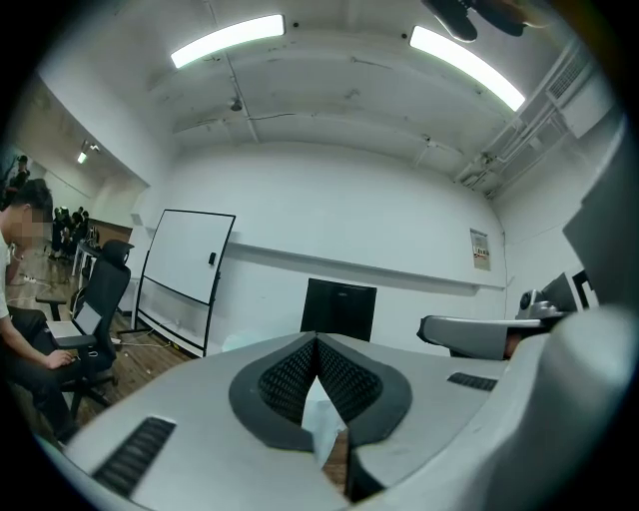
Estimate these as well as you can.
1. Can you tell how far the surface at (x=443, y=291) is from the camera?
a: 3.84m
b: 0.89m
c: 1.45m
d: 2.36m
c: 1.45m
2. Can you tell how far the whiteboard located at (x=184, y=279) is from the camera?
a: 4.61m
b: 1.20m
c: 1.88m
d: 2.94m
b: 1.20m
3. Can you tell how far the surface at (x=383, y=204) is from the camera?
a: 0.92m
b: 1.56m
b: 1.56m
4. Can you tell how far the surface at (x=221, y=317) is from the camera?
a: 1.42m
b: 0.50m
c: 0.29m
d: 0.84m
a: 1.42m
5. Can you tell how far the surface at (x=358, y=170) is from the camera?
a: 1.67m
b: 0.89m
a: 1.67m
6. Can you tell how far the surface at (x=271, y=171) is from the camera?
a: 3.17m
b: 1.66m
b: 1.66m
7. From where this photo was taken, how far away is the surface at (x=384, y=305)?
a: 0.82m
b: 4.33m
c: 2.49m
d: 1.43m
d: 1.43m
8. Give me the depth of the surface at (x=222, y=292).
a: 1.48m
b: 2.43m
a: 1.48m
